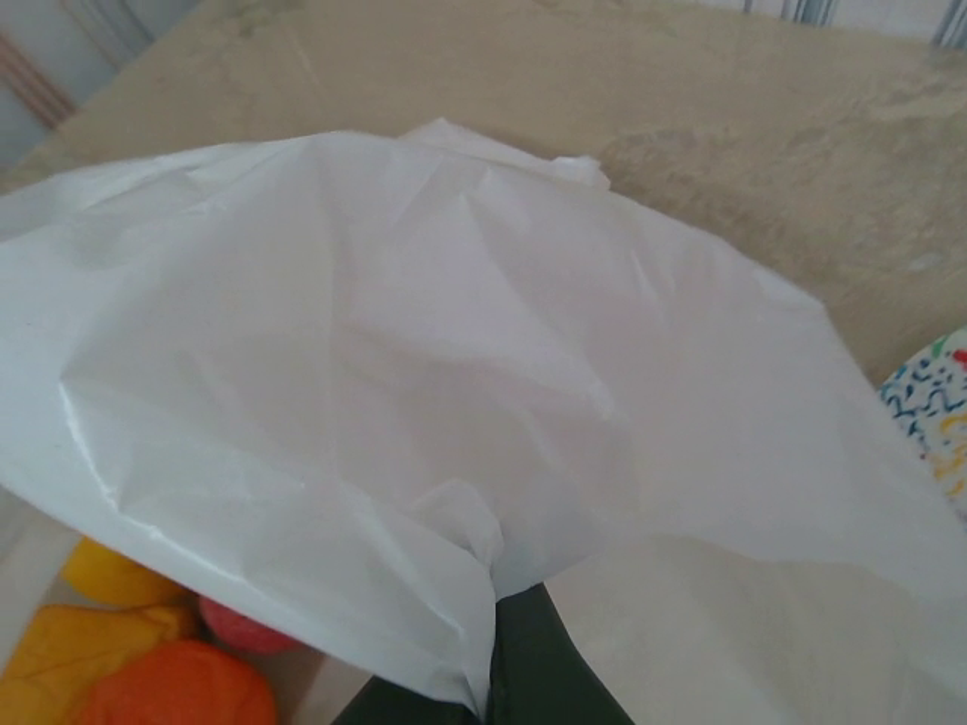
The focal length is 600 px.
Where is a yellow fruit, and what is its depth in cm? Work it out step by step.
Pixel: (109, 573)
Edges: (68, 558), (161, 605)
Span in the image = sqrt((161 - 68)^2 + (605 - 558)^2) = 104 px
Physical span ≈ 4.2 cm
Distance from the camera = focal length * physical span / span in the image = 600 * 4.2 / 104 = 24.2 cm
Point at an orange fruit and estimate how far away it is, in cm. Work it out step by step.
Pixel: (174, 687)
Edges: (97, 682), (266, 682)
Span in the image = 266 - 97 = 169 px
Physical span ≈ 5.9 cm
Distance from the camera = focal length * physical span / span in the image = 600 * 5.9 / 169 = 20.9 cm
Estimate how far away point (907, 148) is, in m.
0.316
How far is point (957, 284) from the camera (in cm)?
27.5
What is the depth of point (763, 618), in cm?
22.4
